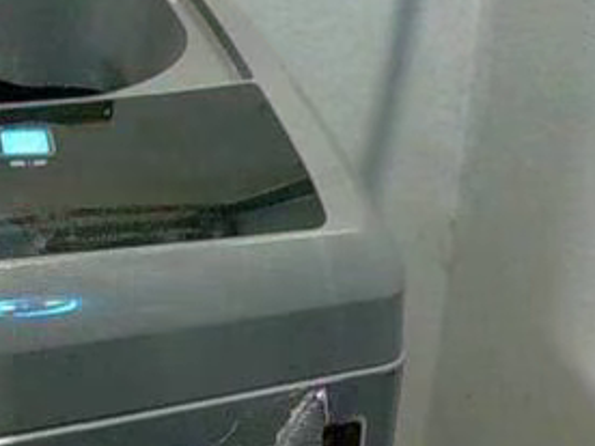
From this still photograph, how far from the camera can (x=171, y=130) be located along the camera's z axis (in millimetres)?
343

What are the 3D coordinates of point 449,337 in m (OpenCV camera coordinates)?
(0.178, 0.134, 1.012)

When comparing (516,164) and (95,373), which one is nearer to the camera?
(95,373)

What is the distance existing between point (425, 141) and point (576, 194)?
0.643ft

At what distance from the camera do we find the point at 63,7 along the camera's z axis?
0.585m

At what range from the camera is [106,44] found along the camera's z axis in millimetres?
590

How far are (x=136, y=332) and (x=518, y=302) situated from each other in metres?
0.668

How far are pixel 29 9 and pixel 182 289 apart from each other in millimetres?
367

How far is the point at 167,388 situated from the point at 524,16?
2.223 feet

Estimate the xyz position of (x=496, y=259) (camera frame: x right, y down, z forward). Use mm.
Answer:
(211, 38, 914)

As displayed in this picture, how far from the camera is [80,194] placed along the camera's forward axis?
29.9cm

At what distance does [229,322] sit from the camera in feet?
0.907

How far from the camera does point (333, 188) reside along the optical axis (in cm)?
32.6

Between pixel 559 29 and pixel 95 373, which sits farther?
pixel 559 29

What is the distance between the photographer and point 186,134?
0.342 m

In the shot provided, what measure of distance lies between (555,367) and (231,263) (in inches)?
23.78

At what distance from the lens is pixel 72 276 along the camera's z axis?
268mm

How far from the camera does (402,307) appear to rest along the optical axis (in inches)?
11.97

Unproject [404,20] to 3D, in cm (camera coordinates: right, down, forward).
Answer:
(10.5, -19.5, 86.5)

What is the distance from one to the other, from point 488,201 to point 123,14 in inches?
18.74
